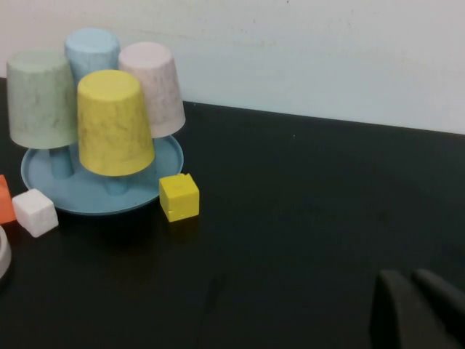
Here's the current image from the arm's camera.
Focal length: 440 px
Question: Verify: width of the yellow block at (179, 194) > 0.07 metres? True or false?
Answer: False.

